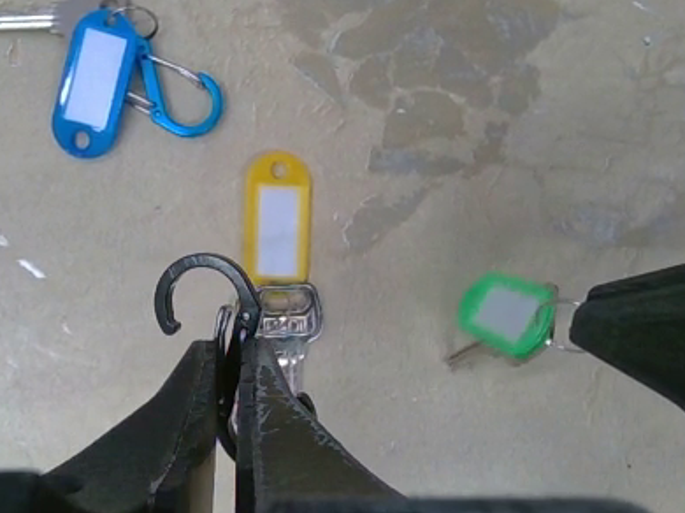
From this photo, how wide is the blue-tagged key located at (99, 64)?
~22 millimetres
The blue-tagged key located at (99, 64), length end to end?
~48 millimetres
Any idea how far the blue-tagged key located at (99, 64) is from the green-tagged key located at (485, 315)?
~151 millimetres
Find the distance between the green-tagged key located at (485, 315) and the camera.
~227 millimetres
